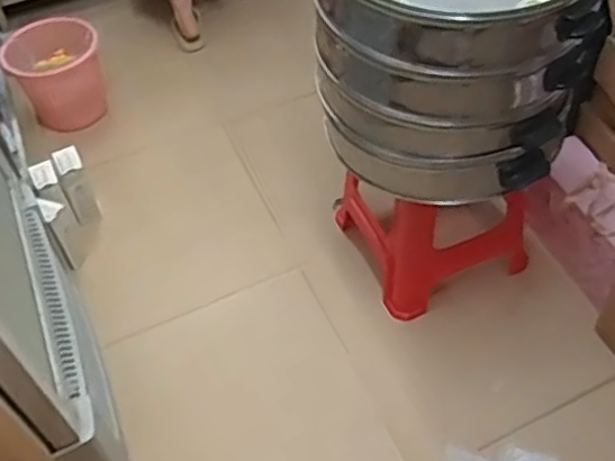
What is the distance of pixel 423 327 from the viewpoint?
5.770 ft

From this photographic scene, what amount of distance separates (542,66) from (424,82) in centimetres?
22.6

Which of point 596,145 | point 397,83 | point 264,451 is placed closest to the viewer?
point 397,83

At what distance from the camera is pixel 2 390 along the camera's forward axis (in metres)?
1.099

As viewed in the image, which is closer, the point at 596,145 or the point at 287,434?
the point at 287,434

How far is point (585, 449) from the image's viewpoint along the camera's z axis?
1.574 m

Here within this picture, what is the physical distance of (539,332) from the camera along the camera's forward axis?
5.695ft

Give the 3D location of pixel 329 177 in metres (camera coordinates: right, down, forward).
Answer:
(0.069, -0.160, 2.077)

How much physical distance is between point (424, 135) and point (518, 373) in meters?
0.703

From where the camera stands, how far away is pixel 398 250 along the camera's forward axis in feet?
5.429

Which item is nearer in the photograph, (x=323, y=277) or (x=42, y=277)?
(x=42, y=277)

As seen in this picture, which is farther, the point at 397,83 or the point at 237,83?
the point at 237,83

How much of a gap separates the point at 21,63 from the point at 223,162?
2.151 ft

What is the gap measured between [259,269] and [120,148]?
64.4 centimetres

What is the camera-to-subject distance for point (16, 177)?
1.625m

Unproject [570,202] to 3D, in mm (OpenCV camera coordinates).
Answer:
(621, -67, 1654)

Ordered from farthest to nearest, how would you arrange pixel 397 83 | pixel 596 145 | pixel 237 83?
pixel 237 83
pixel 596 145
pixel 397 83

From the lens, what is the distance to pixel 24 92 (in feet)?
7.303

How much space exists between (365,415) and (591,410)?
0.515 metres

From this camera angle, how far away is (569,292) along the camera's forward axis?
5.943 feet

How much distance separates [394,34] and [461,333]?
0.870 meters

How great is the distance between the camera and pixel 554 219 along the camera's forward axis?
1832mm

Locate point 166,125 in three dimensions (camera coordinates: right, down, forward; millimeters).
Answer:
(-445, -342, 2302)
